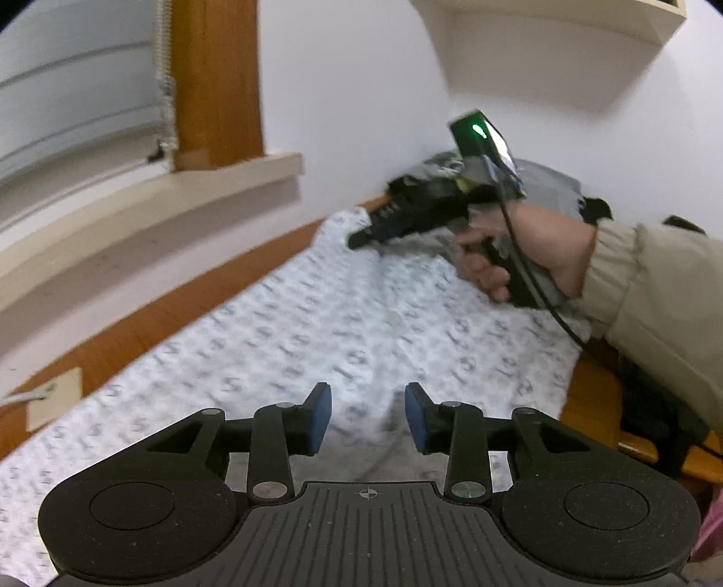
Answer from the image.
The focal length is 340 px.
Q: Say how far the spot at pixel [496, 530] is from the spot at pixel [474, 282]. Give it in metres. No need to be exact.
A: around 0.27m
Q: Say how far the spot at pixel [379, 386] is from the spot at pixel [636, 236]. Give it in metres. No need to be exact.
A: around 0.23m
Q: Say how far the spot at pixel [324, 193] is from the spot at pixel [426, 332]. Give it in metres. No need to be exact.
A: around 0.33m
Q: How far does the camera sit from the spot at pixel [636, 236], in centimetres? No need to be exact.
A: around 20cm
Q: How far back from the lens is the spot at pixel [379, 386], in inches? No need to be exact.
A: around 8in
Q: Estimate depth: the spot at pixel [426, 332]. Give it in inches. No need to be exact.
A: around 10in
